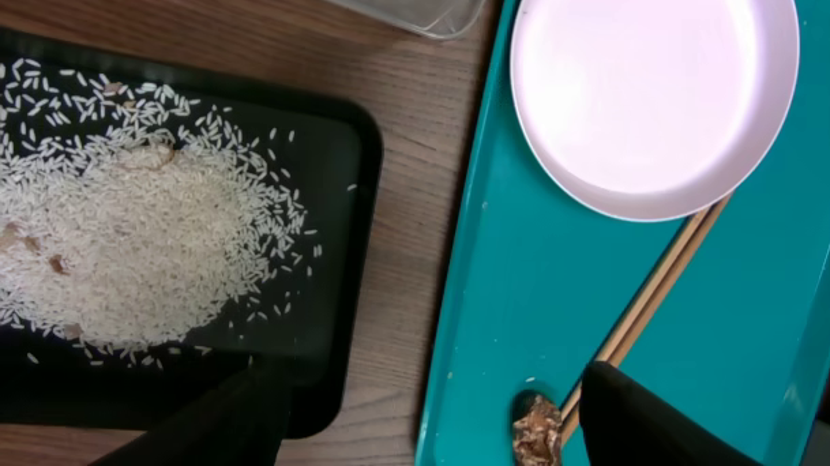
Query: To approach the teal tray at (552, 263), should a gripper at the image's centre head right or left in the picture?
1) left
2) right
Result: 2
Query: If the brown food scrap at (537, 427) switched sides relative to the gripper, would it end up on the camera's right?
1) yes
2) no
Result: 2
